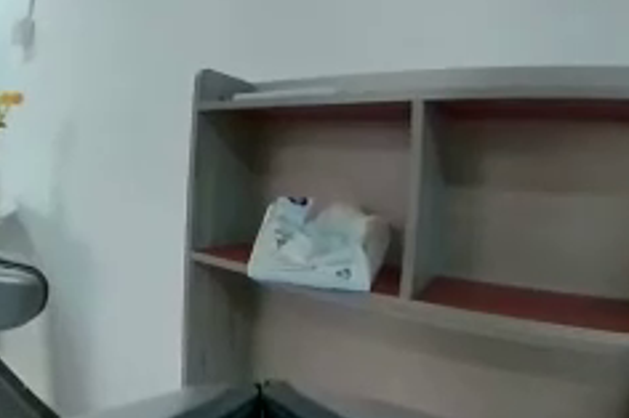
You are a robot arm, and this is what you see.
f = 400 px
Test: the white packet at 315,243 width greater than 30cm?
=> nope
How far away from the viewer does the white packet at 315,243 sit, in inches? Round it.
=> 18in
